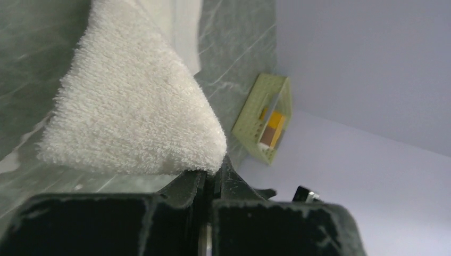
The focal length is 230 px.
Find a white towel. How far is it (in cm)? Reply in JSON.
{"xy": [133, 125], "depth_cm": 11.8}
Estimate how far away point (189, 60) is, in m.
0.357
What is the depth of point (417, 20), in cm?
46.5
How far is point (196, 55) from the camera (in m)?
0.372
